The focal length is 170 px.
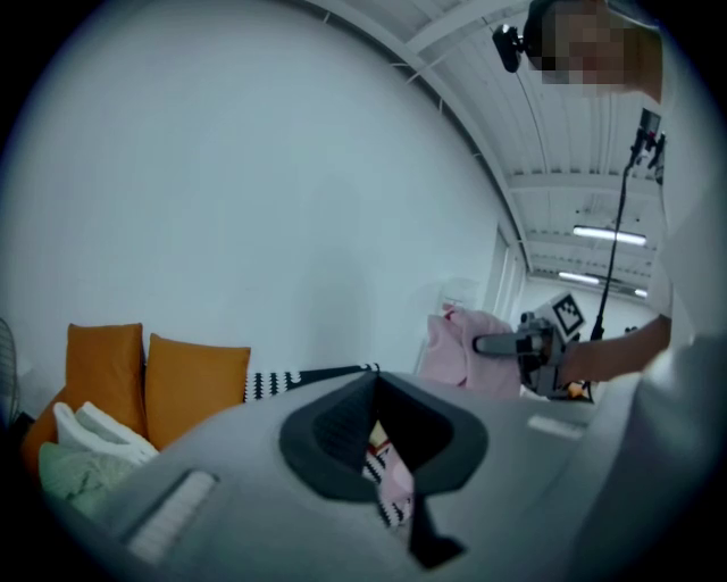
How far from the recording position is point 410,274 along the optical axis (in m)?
1.251

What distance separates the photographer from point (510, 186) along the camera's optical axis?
71.77 inches

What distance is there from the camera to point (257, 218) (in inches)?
25.43

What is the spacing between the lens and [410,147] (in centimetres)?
103.8

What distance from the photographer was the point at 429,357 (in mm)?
251

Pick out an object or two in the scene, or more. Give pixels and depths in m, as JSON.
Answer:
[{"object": "cloth", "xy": [459, 354], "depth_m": 0.225}]

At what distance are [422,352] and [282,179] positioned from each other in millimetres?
1659

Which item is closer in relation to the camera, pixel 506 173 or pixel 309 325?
pixel 309 325

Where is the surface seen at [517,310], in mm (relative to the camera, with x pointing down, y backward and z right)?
(659, -4495, 4898)

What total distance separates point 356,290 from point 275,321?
0.473m

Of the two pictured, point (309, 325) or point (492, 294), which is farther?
point (492, 294)

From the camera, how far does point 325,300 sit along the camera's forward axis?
907mm

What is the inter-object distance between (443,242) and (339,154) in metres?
1.111

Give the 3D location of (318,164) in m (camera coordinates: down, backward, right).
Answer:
(-0.644, -0.738, -0.244)

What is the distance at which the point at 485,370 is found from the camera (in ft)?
0.662

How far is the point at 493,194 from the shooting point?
2055 millimetres

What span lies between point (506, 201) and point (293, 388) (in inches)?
149.85
